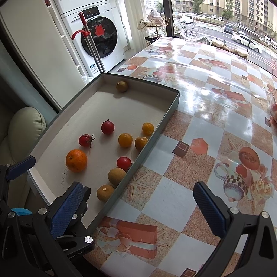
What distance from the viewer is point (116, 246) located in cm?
13.9

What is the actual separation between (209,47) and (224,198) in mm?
562

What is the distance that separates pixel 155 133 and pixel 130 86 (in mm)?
151

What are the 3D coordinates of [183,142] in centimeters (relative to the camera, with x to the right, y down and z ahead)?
(7.4, 0.6, 20.9)

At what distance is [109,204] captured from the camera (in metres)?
0.16

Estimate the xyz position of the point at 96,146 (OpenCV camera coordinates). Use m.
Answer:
(-0.076, 0.013, 0.228)

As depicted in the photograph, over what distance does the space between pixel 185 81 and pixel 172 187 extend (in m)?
0.25

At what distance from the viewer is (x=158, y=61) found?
1.164ft

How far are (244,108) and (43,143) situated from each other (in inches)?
18.20

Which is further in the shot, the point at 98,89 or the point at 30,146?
the point at 30,146

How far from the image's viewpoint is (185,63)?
1.092 ft

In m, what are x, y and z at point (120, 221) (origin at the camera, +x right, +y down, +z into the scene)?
(-0.026, 0.119, 0.161)

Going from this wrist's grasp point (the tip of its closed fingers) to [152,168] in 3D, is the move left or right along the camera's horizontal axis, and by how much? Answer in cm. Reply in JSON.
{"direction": "right", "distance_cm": 2.1}

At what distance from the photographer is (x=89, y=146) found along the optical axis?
0.749 feet

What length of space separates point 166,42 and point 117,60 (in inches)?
45.85

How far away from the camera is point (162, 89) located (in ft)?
0.80

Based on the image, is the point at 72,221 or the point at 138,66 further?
the point at 138,66

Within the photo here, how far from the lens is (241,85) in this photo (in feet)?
0.86

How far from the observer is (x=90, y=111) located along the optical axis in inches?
10.97

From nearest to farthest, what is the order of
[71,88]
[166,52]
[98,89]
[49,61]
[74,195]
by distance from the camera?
[74,195]
[98,89]
[166,52]
[49,61]
[71,88]

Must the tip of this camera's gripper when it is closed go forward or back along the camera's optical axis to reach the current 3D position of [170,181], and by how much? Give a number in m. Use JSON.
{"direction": "forward", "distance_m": 0.054}

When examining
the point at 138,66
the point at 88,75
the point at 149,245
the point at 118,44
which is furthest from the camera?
the point at 118,44

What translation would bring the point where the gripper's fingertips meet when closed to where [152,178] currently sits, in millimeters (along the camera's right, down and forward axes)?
(21, 16, 60)

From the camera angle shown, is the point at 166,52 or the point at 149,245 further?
the point at 166,52

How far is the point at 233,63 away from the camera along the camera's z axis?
0.32m

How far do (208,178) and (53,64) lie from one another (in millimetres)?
884

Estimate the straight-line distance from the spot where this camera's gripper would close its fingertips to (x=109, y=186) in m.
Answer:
0.06
